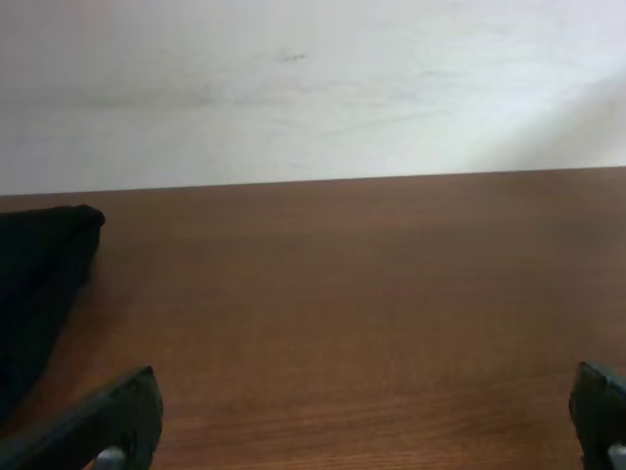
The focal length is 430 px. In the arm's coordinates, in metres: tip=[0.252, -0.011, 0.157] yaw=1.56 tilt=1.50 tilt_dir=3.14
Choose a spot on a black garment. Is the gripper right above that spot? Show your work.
Black garment: pixel (21, 252)
Spot straight below the gripper: below the image
Gap right in the image ~ -0.271 m
Gap up in the image ~ 0.207 m
Image right, in the arm's axes = (cos(yaw), sin(yaw)) = (cos(1.56), sin(1.56)) = (0.011, 1.000)
Image up, in the arm's axes = (-sin(yaw), cos(yaw)) = (-1.000, 0.011)
Move = gap right * image right + gap up * image up = -0.271 * (0.011, 1.000) + 0.207 * (-1.000, 0.011) = (-0.210, -0.269) m
Target = tip + move = (0.252, -0.011) + (-0.210, -0.269) = (0.042, -0.280) m
Distance to move = sqrt((-0.210)**2 + (-0.269)**2) = 0.341 m
Lined up (within 0.02 m)? 0.341 >= 0.02, so no
